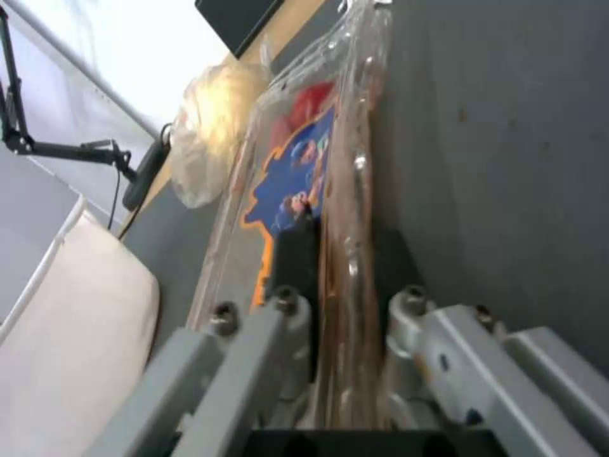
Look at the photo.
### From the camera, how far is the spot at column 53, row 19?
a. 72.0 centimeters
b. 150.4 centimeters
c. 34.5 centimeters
a.

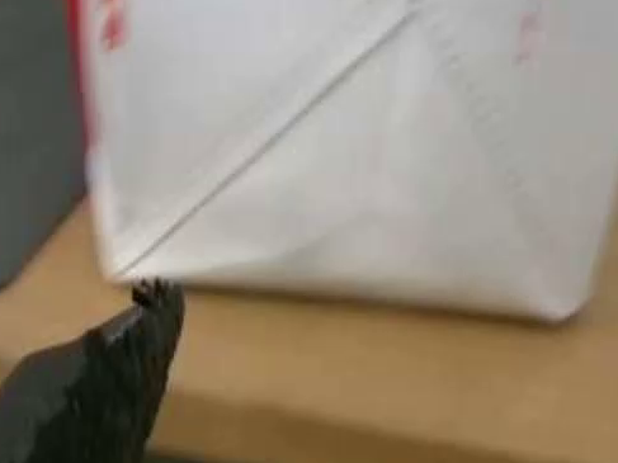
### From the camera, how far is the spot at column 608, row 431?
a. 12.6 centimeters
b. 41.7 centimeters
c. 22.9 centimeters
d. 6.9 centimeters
c.

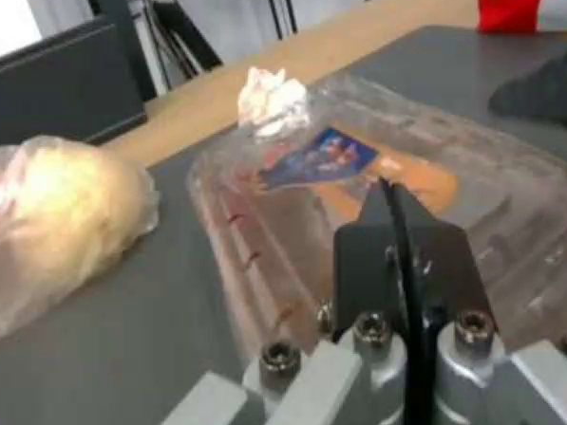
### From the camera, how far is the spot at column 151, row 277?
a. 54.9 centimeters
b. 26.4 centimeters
b.

